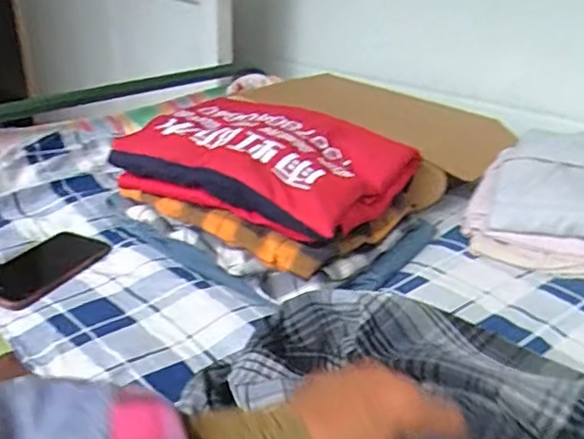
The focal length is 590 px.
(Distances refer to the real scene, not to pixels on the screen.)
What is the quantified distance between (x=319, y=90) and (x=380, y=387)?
0.910 metres

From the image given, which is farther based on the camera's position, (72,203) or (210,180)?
(72,203)

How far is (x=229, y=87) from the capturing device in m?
1.233

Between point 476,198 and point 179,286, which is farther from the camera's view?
point 476,198

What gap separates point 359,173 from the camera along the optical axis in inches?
28.98

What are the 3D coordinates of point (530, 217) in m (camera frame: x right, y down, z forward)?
(0.299, -0.003, 0.764)

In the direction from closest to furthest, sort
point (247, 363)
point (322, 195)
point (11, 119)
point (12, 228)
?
point (247, 363)
point (322, 195)
point (12, 228)
point (11, 119)

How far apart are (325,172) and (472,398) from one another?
331 mm

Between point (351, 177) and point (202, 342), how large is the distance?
0.265 meters

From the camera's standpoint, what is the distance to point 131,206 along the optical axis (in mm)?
759

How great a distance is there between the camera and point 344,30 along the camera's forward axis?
4.635ft

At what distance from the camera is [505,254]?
76.8 centimetres

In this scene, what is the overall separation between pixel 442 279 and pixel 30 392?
1.719ft

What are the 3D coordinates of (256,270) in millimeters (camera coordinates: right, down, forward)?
(-39, 57, 664)

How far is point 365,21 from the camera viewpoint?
1403mm

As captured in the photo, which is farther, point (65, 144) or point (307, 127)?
point (65, 144)

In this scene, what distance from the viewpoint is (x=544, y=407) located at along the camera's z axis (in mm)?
407

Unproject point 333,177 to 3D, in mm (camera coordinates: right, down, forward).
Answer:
(48, -49, 696)

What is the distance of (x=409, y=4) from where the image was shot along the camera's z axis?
1.377m

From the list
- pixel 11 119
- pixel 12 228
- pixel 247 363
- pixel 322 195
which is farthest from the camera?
pixel 11 119

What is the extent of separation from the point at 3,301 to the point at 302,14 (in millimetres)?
973

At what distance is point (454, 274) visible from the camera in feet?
2.403

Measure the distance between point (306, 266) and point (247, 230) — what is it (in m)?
0.088
